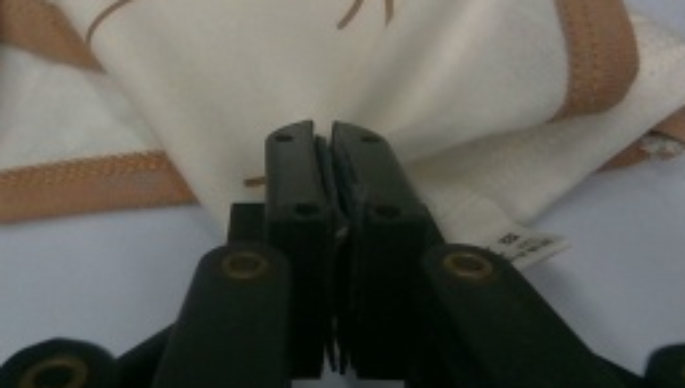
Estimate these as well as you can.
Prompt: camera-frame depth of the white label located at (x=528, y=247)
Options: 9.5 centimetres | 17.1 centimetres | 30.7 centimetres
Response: 9.5 centimetres

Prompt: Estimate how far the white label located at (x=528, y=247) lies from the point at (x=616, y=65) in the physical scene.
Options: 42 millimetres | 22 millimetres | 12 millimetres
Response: 42 millimetres

